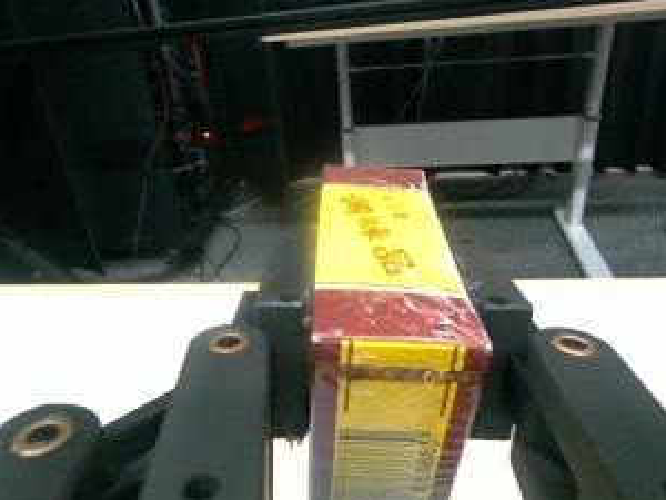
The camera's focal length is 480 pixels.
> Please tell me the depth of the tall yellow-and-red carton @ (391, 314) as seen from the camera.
7cm
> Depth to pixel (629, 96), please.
194cm
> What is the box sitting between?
The box is between the two black jaws of the gripper.
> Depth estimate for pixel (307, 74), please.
186cm
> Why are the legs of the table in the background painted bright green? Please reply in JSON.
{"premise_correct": false, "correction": "The legs of the background table are light grey or white, not bright green."}
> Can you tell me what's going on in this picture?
A black robotic gripper holds a shiny, wrapped box with Chinese characters on it over a pale tabletop, with another table and dark curtains or panels behind.
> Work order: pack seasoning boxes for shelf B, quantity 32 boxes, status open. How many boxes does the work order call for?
The work order calls for 32 boxes.
